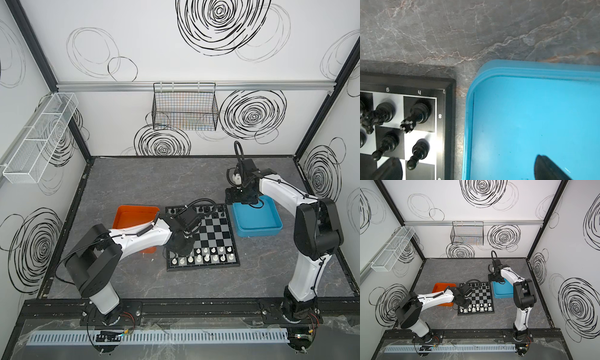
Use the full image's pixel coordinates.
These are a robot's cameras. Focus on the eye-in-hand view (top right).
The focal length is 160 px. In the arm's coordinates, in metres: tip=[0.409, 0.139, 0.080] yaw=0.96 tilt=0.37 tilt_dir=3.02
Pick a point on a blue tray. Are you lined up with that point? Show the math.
Blue tray: pixel (592, 128)
Going straight down, the gripper lands at: (468, 151)
Offset right in the picture ≈ 0.103 m
Offset up in the picture ≈ -0.004 m
Picture right, in the arm's axes = (cos(yaw), sin(yaw)) = (cos(0.96), sin(0.96)) = (0.574, 0.819)
Picture up, in the arm's axes = (-sin(yaw), cos(yaw)) = (-0.819, 0.574)
Move = offset right × picture right + offset up × picture up = 0.103 × (0.574, 0.819) + (-0.004) × (-0.819, 0.574) = (0.062, 0.082) m
Goal = tip + move = (0.409, 0.139) + (0.062, 0.082) = (0.471, 0.221) m
Length of the move = √(0.062² + 0.082²) = 0.103 m
Lined up (within 0.02 m)? 0.103 ≥ 0.02, so no
